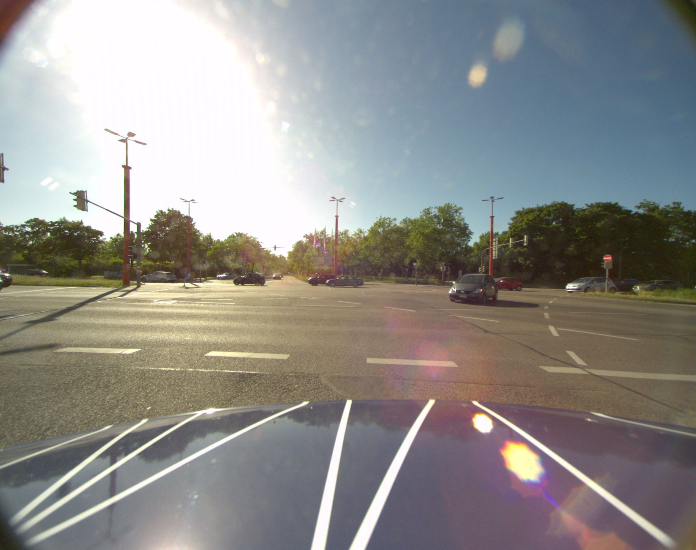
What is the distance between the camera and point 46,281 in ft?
69.0

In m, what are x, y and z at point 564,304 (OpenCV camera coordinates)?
(13.14, 1.61, 14.92)

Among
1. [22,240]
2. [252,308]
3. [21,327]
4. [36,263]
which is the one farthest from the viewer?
[36,263]

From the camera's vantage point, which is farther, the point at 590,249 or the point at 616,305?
the point at 590,249

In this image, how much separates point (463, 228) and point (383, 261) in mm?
17742

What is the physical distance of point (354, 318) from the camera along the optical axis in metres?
9.24

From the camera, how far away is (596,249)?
36.1m

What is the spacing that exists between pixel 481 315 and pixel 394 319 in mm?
4158

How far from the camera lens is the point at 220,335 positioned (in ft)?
21.3

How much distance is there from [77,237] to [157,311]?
58.3 m

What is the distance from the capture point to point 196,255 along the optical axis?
50.5 meters

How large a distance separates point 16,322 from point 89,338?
4.11 m

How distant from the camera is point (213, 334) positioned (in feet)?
21.5

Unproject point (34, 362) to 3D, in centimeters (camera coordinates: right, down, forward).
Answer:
(-580, 156, 450)

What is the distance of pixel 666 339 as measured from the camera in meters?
7.02

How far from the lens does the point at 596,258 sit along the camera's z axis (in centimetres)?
3645

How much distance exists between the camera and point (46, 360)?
4601mm

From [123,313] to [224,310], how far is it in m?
3.49

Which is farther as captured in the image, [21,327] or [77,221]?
[77,221]

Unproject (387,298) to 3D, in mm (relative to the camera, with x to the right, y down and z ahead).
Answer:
(2618, 1384, 16581)

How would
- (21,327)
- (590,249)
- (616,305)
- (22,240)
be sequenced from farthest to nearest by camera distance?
(22,240)
(590,249)
(616,305)
(21,327)

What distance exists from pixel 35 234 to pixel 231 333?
74450mm

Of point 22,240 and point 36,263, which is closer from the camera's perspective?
point 22,240
